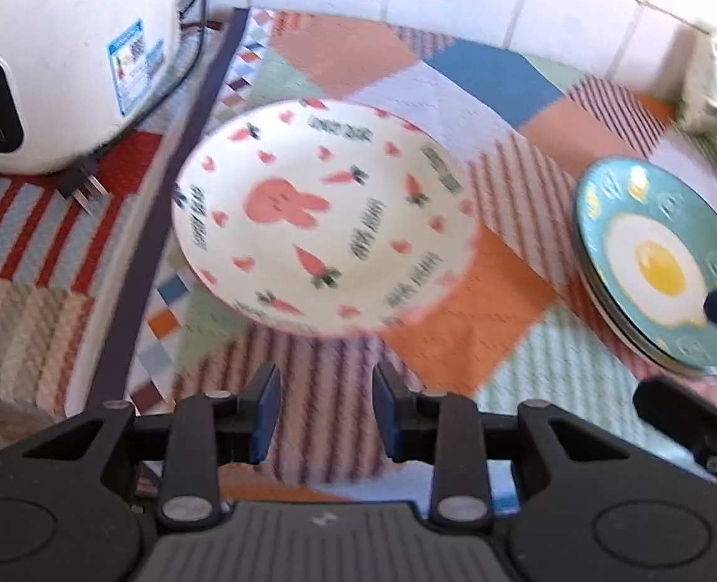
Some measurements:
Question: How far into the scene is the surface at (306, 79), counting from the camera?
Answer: 412 millimeters

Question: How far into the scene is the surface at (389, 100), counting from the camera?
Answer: 410 millimeters

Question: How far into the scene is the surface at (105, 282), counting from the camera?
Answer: 280 millimeters

